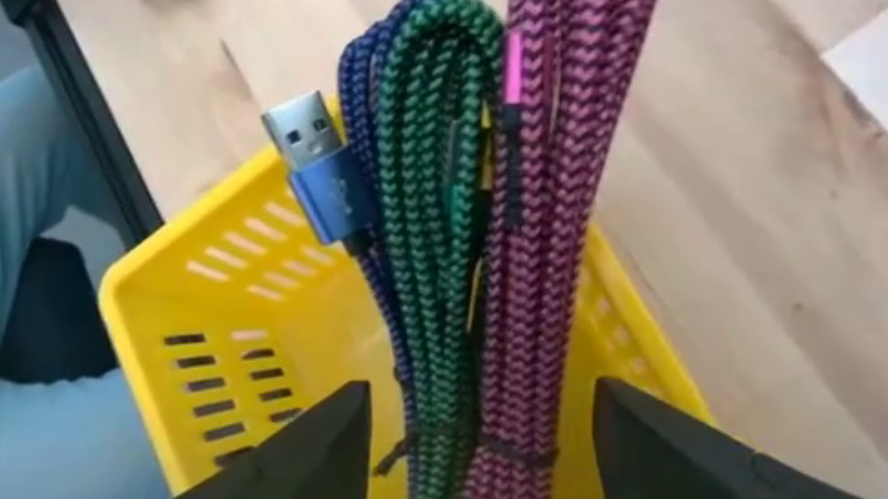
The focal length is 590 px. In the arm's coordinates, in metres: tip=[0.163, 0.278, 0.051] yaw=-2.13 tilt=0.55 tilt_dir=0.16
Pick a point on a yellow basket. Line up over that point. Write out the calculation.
Yellow basket: pixel (239, 306)
Spot straight below the gripper: (489, 402)
Gap right in the picture ≈ -0.090 m
Gap up in the picture ≈ 0.019 m
Picture right, in the arm's axes = (cos(yaw), sin(yaw)) = (cos(-2.13), sin(-2.13)) = (-0.531, -0.848)
Picture up, in the arm's axes = (-sin(yaw), cos(yaw)) = (0.848, -0.531)
Move = gap right * picture right + gap up * picture up = -0.090 * (-0.531, -0.848) + 0.019 * (0.848, -0.531) = (0.064, 0.066) m
New position = tip + move = (0.163, 0.278) + (0.064, 0.066) = (0.227, 0.344) m
Length of the move = sqrt(0.064^2 + 0.066^2) = 0.092 m
Lined up already (within 0.02 m)? 0.092 >= 0.02, so no
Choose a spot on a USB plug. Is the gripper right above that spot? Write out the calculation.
USB plug: pixel (329, 183)
Spot straight below the gripper: (489, 402)
Gap right in the picture ≈ -0.033 m
Gap up in the picture ≈ 0.043 m
Picture right, in the arm's axes = (cos(yaw), sin(yaw)) = (cos(-2.13), sin(-2.13)) = (-0.531, -0.848)
Picture up, in the arm's axes = (-sin(yaw), cos(yaw)) = (0.848, -0.531)
Move = gap right * picture right + gap up * picture up = -0.033 * (-0.531, -0.848) + 0.043 * (0.848, -0.531) = (0.054, 0.005) m
New position = tip + move = (0.163, 0.278) + (0.054, 0.005) = (0.217, 0.283) m
Length of the move = sqrt(0.054^2 + 0.005^2) = 0.054 m
Lined up (within 0.02 m)? 0.054 >= 0.02, so no
